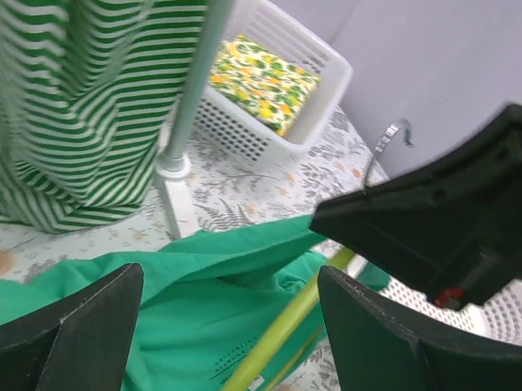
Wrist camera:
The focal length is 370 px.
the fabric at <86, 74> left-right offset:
left: 11.3 cm
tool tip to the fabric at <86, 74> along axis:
19.0 cm
